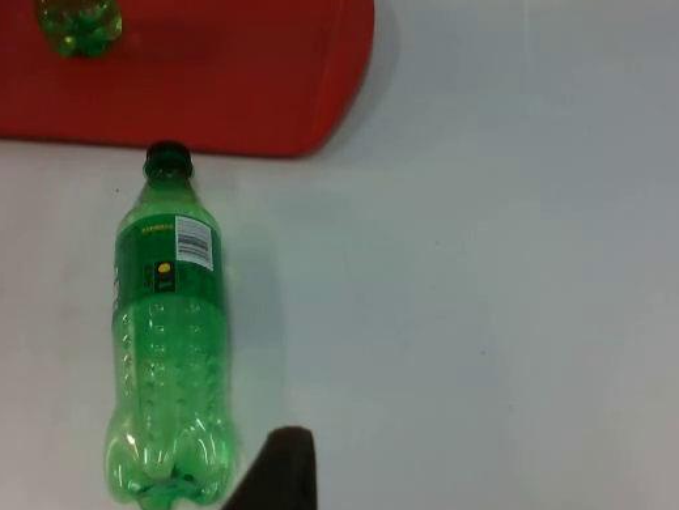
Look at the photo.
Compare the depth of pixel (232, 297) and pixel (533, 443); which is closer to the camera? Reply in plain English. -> Pixel (533, 443), by the look of it.
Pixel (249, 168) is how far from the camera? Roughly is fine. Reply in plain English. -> Roughly 57 cm.
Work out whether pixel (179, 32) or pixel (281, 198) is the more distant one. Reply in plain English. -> It's pixel (179, 32).
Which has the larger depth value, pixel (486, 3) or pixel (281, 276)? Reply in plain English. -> That would be pixel (486, 3).
